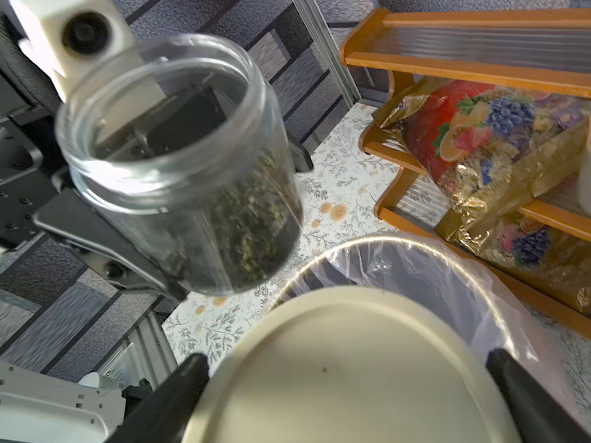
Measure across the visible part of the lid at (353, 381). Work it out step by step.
Physical span ≈ 6.8 cm
Opposite edges: (209, 381), (493, 381)
Span in pixels = 493 - 209 = 284 px
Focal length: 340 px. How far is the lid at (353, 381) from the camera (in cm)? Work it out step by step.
Distance = focal length * physical span / span in pixels = 340 * 6.8 / 284 = 8.1 cm
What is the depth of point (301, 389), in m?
0.083
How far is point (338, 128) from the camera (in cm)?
90.1
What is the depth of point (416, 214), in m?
0.629
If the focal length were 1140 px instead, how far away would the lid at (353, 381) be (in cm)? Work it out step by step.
Distance = focal length * physical span / span in pixels = 1140 * 6.8 / 284 = 27.3 cm
